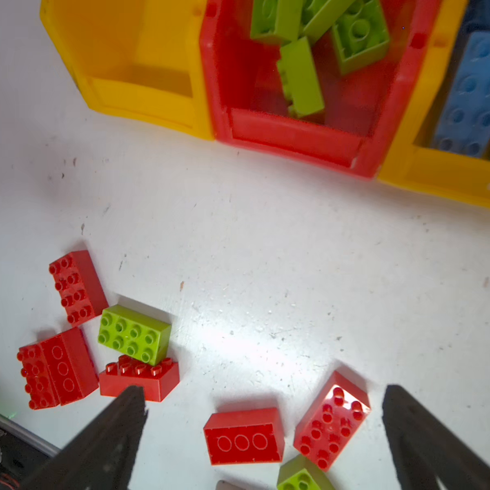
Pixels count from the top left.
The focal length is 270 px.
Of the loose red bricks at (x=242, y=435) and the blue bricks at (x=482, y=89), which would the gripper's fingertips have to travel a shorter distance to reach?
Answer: loose red bricks
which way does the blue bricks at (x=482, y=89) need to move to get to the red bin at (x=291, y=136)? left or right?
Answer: left
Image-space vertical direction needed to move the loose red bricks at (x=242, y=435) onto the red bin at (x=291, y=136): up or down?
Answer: up
